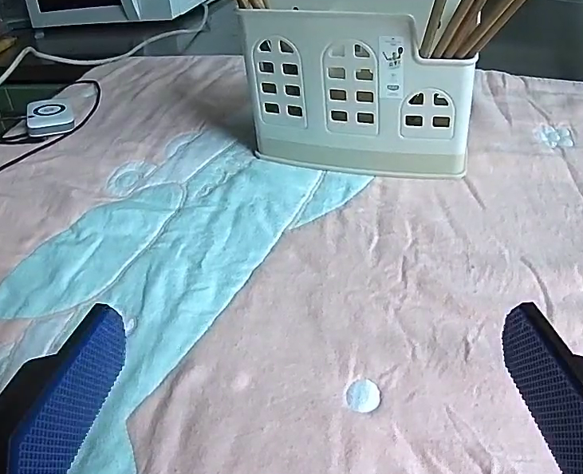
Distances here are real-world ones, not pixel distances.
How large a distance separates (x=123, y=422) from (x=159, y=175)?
253 mm

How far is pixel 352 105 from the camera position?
1.260ft

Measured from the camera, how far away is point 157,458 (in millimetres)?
245

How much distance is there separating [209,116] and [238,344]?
0.308m

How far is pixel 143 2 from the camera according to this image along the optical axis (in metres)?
0.850

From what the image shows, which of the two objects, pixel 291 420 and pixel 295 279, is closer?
pixel 291 420

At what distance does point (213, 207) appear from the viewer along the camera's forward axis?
40.3cm

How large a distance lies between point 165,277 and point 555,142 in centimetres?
37.9

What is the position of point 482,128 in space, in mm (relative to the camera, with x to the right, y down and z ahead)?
(192, -106, 457)

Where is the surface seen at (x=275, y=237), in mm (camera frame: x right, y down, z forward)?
(-12, 0, 371)

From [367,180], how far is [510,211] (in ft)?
0.406

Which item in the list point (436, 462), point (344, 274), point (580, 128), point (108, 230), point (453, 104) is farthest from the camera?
point (580, 128)

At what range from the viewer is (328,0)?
388 millimetres

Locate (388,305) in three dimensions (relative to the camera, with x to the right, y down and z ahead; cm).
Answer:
(6.2, 4.5, 31.1)

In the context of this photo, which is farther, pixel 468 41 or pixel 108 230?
pixel 108 230

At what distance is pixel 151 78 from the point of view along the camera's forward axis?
63.1 cm

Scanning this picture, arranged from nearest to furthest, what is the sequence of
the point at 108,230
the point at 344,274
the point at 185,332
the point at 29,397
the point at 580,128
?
the point at 29,397
the point at 185,332
the point at 344,274
the point at 108,230
the point at 580,128

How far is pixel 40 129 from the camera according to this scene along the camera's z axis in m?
0.512

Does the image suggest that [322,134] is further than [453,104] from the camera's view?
Yes

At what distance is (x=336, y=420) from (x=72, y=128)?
460 mm

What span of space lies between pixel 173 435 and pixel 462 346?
0.572 ft

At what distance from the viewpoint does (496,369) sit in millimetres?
261

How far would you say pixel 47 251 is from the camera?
379 mm
